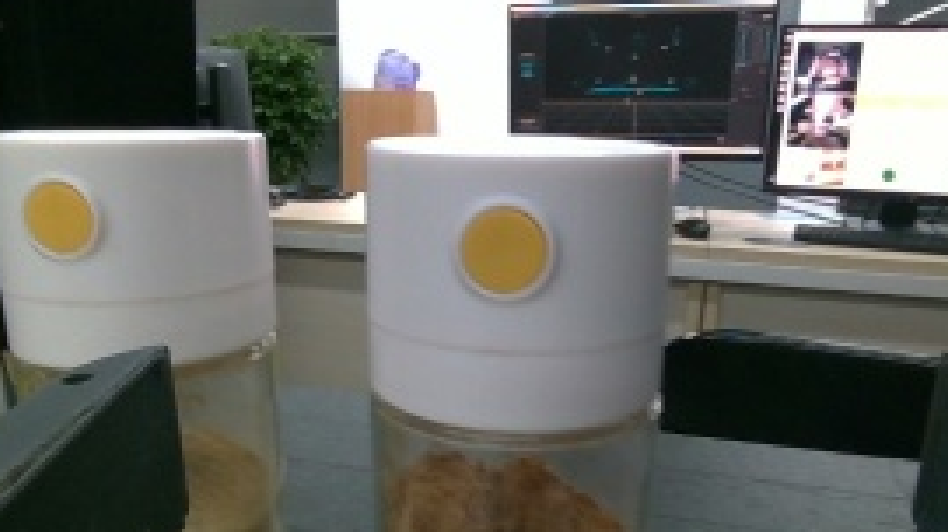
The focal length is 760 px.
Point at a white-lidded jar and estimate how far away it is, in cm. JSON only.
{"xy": [519, 222], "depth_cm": 12.0}
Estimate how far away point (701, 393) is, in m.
0.882
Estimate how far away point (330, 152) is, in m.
4.785
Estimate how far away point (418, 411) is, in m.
0.136
